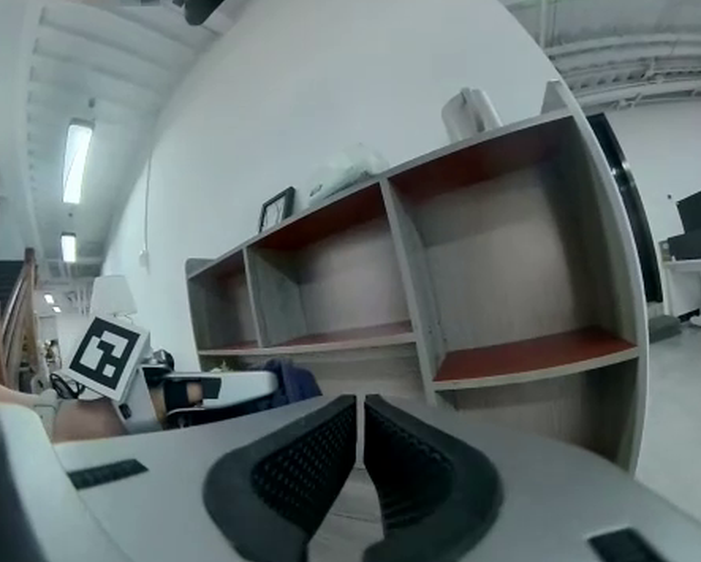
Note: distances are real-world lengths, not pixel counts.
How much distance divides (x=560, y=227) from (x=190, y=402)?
20.14 inches

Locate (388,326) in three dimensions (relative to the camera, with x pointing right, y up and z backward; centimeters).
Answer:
(6.3, -7.7, -39.3)

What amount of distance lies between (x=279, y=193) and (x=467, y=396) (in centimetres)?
62.1

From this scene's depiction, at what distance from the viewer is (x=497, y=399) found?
34.2 centimetres

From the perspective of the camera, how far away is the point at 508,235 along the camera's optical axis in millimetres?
333

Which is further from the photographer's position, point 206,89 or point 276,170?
point 206,89

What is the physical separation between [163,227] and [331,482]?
4.819ft

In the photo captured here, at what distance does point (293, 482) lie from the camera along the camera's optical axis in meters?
0.064

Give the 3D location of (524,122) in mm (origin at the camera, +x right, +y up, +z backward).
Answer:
(198, 183, -205)

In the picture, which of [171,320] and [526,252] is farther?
[171,320]

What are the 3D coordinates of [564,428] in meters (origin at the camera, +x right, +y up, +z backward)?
(0.356, -0.252, -0.278)

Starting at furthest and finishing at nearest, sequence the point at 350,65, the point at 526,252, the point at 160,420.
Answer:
the point at 350,65 → the point at 526,252 → the point at 160,420

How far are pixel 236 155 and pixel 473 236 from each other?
0.768 metres

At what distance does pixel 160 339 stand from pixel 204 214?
2.826 feet

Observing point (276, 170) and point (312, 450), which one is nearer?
point (312, 450)

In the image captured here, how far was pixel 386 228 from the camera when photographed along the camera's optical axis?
1.450 ft

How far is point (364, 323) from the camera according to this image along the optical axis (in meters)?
0.473

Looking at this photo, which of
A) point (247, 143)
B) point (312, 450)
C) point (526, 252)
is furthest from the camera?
point (247, 143)

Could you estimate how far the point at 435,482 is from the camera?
5.6 cm

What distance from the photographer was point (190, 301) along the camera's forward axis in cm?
61.5

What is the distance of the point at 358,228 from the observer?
0.475 meters

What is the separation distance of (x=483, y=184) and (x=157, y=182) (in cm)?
173.7

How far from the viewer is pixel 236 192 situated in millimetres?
704
